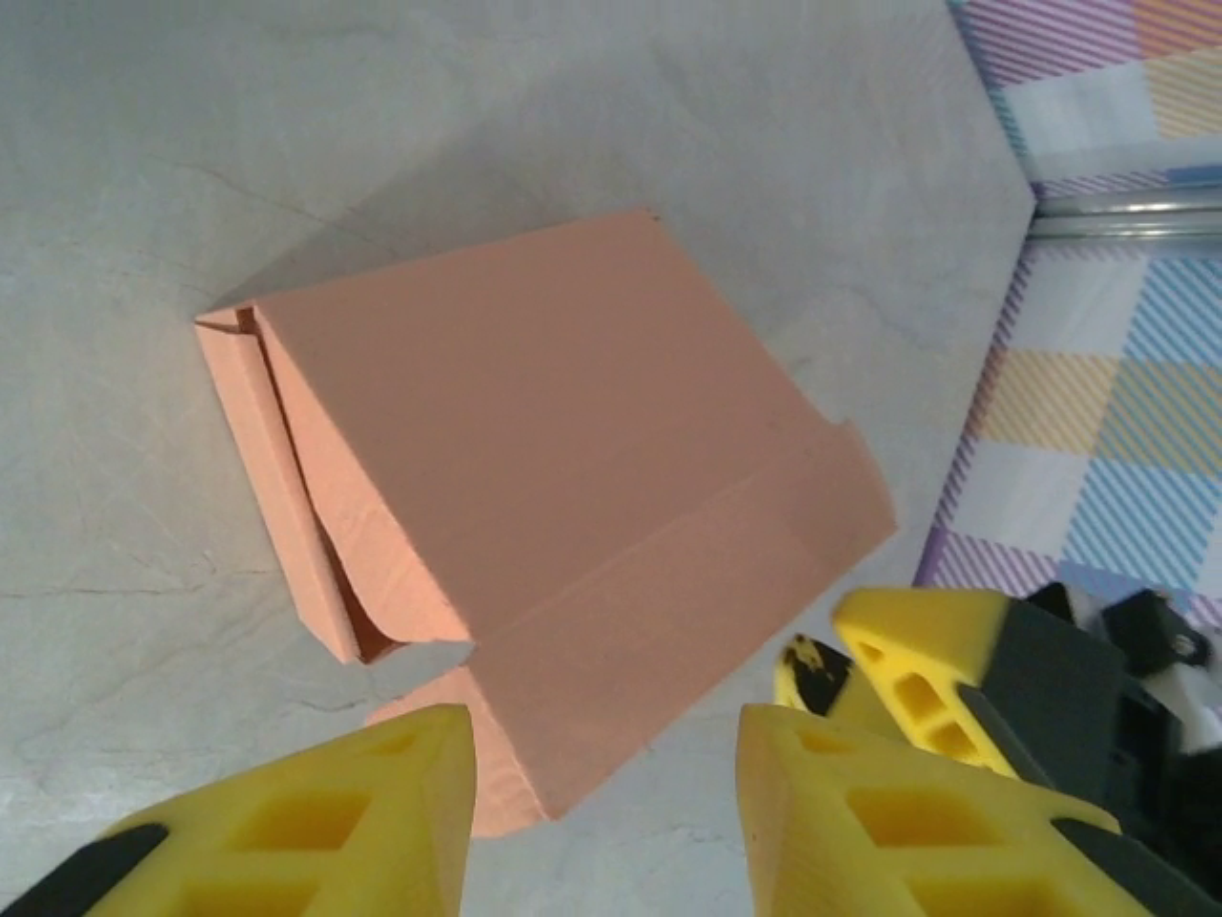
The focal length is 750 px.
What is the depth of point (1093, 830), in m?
0.062
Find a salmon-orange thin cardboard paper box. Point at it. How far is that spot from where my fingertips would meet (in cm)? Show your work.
Where the fingertips would meet: at (606, 744), depth ≈ 9.3 cm
Salmon-orange thin cardboard paper box: at (524, 447), depth ≈ 19.0 cm
Ahead = object depth - fingertip depth = 19.0 - 9.3 = 9.7 cm
Right of the fingertips ≈ -2.0 cm
Down from the fingertips ≈ -3.8 cm
Straight-line distance = √(ahead² + right² + down²) = √(9.7² + (-2.0)² + (-3.8)²) = 10.6 cm
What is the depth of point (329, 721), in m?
0.264
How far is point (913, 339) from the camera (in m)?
0.513
